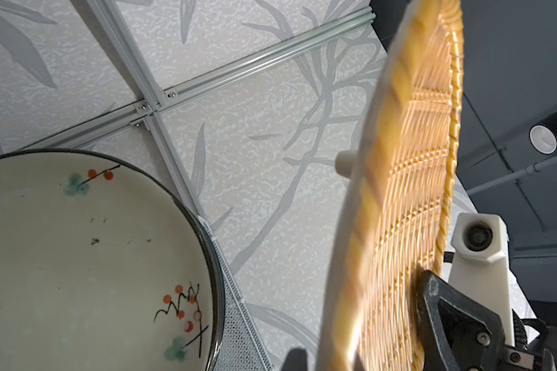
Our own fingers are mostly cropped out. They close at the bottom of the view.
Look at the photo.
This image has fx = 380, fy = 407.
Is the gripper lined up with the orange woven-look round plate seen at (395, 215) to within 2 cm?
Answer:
nope
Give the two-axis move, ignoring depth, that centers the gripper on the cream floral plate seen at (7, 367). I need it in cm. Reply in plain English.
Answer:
To aim the arm at the cream floral plate seen at (7, 367), jog it 18.8 cm left and 12.5 cm down.
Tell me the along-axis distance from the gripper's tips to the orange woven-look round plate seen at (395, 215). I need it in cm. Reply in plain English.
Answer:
Along the tool axis, the orange woven-look round plate seen at (395, 215) sits beyond the tool tip by 6.6 cm.
